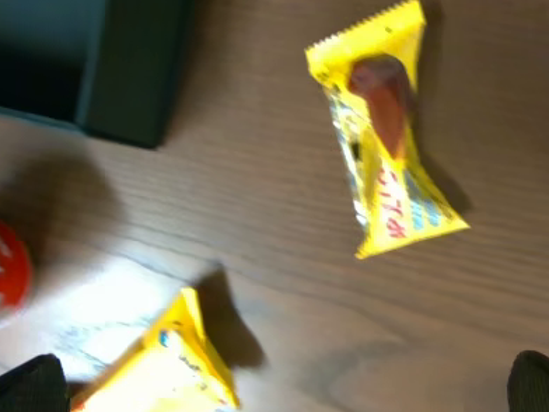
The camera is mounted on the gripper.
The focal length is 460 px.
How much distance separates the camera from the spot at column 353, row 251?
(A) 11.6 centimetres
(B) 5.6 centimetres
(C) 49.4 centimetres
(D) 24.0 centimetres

D

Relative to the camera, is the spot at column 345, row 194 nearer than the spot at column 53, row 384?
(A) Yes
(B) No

B

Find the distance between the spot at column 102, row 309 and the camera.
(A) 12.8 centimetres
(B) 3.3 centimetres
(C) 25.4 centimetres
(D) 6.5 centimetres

C

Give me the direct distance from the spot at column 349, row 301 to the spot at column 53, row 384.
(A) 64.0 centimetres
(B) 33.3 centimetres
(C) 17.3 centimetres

C

